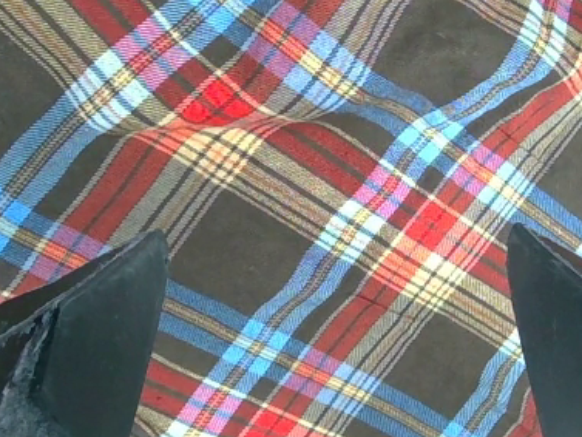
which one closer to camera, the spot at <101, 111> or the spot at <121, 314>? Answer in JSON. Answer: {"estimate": "spot at <121, 314>"}
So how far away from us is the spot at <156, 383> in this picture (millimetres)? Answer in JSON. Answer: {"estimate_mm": 252}
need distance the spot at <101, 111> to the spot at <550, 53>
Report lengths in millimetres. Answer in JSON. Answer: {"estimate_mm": 170}
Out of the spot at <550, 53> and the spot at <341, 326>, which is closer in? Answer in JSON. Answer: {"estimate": "spot at <550, 53>"}
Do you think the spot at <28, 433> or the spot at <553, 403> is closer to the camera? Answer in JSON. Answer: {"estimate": "spot at <28, 433>"}
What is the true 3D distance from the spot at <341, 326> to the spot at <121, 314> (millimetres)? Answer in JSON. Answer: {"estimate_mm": 155}
